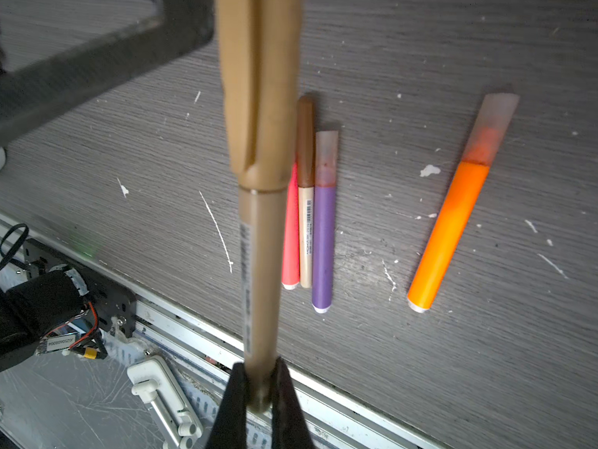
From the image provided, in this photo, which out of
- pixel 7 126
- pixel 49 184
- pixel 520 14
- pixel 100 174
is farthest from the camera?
pixel 49 184

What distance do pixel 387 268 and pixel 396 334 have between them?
0.05m

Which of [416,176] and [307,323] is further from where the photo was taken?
[307,323]

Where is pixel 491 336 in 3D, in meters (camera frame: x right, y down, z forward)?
(0.132, 0.074, 0.205)

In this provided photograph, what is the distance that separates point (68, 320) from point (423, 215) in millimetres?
392

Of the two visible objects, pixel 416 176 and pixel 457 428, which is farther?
pixel 457 428

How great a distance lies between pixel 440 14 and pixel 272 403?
206mm

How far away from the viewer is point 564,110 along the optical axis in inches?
6.52

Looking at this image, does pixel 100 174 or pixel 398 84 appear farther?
pixel 100 174

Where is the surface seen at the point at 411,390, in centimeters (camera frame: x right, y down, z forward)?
(9.0, 12.8, 23.1)

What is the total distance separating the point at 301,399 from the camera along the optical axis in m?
0.26

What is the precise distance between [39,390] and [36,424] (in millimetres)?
119

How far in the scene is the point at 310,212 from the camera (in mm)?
202

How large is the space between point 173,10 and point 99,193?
10.92 inches

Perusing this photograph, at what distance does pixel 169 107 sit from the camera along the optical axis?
219 mm

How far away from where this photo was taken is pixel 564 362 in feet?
0.65

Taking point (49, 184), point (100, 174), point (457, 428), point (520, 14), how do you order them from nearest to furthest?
point (520, 14) → point (457, 428) → point (100, 174) → point (49, 184)

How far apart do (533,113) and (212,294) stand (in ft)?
0.88

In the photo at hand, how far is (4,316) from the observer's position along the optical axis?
21.4 cm

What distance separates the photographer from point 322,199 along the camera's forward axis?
0.19 meters

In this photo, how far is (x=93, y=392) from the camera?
0.36m

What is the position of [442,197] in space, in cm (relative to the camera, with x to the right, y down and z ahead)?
(9.2, -1.6, 18.9)

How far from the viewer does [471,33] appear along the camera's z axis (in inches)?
6.49
